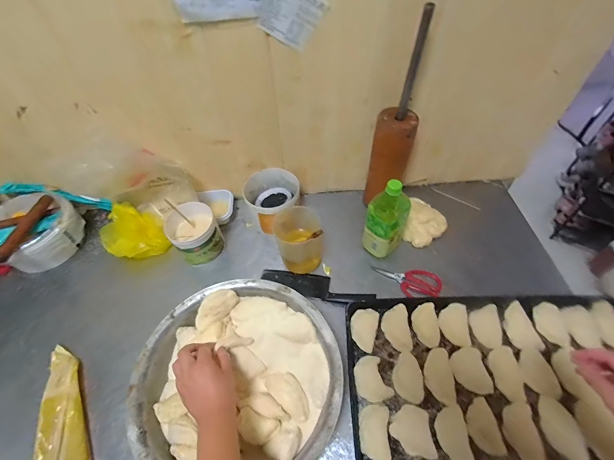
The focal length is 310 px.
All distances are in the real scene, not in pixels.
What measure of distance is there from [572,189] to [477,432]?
204.9cm

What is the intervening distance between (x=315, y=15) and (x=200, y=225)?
0.542 m

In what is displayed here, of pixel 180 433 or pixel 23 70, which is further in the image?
pixel 23 70

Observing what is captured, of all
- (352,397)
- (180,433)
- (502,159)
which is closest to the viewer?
(180,433)

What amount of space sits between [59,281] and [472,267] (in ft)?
3.546

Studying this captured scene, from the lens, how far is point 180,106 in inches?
28.01

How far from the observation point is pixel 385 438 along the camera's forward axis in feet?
1.858

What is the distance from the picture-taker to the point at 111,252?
815 mm

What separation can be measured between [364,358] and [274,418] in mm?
215

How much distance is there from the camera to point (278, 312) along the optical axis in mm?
637

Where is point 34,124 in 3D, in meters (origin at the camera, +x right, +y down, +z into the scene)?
(-0.630, -0.243, 0.721)

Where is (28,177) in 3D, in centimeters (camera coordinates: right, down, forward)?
(-74.9, -14.2, 84.0)

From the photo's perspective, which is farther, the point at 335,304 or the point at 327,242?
the point at 327,242

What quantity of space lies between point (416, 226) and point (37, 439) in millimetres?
925

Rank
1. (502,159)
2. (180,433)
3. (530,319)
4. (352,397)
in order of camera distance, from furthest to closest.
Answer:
(502,159) > (530,319) > (352,397) > (180,433)

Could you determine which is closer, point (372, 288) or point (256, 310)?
point (256, 310)

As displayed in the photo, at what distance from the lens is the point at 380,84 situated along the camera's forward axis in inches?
26.72

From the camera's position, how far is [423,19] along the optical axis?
56.5 centimetres

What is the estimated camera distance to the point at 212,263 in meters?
0.838

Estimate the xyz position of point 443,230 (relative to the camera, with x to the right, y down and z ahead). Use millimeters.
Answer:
(365, 2, 835)

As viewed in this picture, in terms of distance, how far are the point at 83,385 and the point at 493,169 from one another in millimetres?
1209

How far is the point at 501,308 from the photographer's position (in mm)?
707

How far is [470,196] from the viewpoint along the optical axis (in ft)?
3.030
